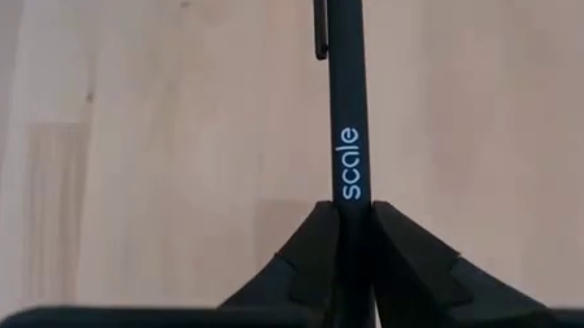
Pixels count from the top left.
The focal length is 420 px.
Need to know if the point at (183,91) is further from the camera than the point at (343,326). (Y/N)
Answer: Y
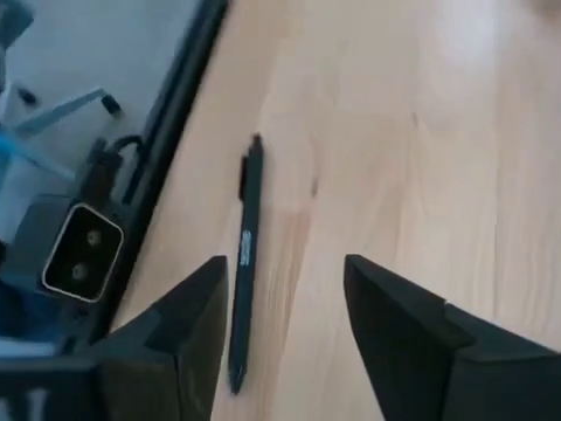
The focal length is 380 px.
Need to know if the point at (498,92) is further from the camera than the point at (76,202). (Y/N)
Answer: Y
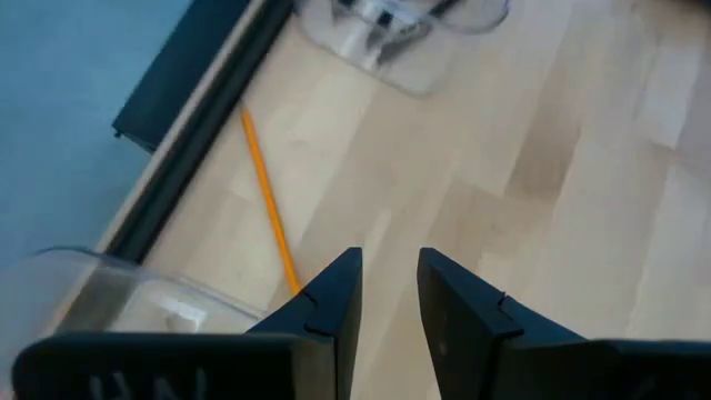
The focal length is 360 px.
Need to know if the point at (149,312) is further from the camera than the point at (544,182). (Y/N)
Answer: N
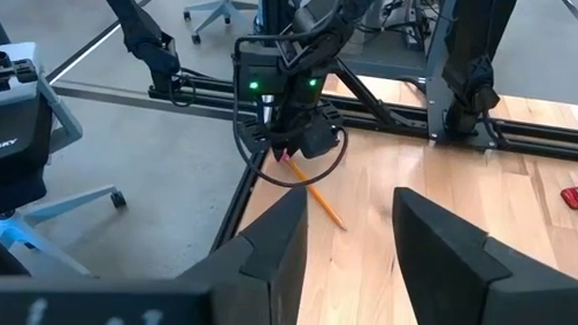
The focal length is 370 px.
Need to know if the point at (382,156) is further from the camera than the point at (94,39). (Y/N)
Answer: N
